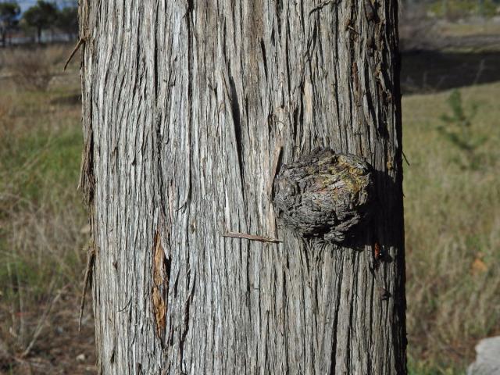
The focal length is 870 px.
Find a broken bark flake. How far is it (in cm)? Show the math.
Pixel: (159, 287)
Edges: (158, 232), (162, 342)
Span in the image = √((162 - 158)² + (342 - 232)²) = 110 px
Real span ≈ 10.2 cm
Depth = focal length · real span / span in the image = 870 · 10.2 / 110 = 80.7 cm
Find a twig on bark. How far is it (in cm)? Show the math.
Pixel: (87, 280)
Edges: (78, 331), (92, 242)
Span in the image = √((92 - 78)² + (331 - 242)²) = 90 px
Real span ≈ 9.2 cm
Depth = focal length · real span / span in the image = 870 · 9.2 / 90 = 88.9 cm
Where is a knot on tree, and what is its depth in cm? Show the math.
Pixel: (324, 195)
Edges: (273, 201), (372, 189)
Span in the image = √((372 - 273)² + (201 - 189)²) = 100 px
Real span ≈ 8.5 cm
Depth = focal length · real span / span in the image = 870 · 8.5 / 100 = 74.0 cm
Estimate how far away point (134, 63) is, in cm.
79.3
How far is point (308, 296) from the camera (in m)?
0.779
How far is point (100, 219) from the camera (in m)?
0.858
